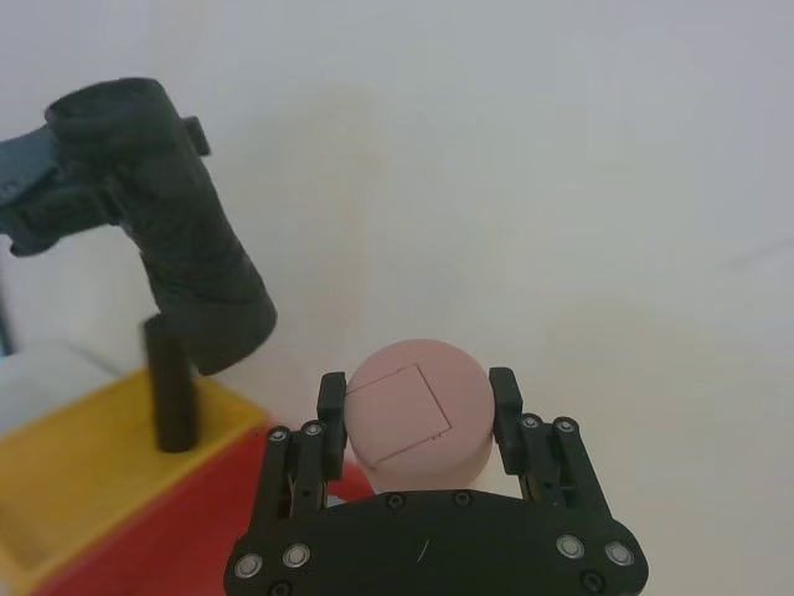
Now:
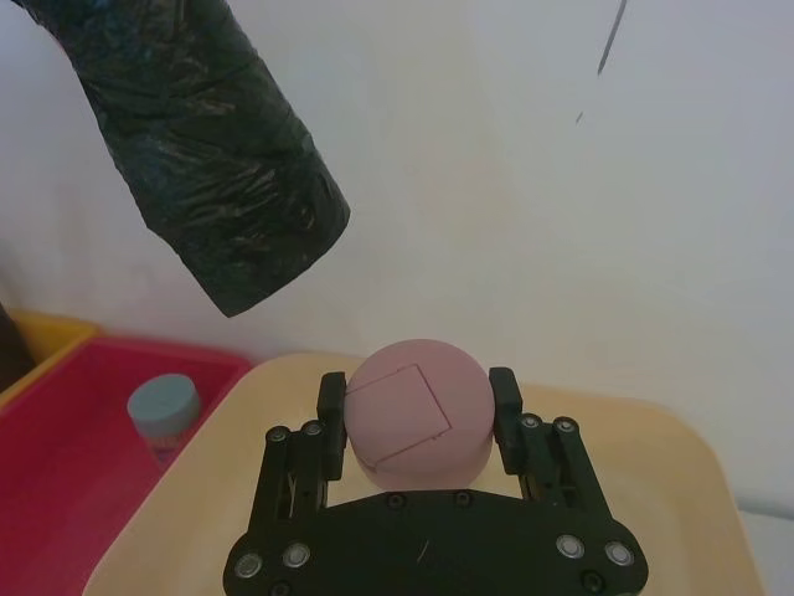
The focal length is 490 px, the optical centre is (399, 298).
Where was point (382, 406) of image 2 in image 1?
moved
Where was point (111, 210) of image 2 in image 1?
[315, 328]
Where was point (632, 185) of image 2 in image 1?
out of view
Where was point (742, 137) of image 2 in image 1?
out of view
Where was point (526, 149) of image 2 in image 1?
[754, 410]
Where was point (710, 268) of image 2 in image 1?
out of view
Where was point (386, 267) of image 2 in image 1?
hidden
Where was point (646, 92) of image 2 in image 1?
out of view
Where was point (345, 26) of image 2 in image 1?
[598, 260]
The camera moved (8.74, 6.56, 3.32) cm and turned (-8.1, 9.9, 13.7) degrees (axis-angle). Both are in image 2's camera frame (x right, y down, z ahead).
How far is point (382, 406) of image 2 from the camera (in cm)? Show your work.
In image 1: it moved, so can't triangulate
Depth by eye ≈ 16.1 cm
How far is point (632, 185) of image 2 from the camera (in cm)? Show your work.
In image 1: out of view, so can't triangulate
Depth by eye ≈ 28.3 cm
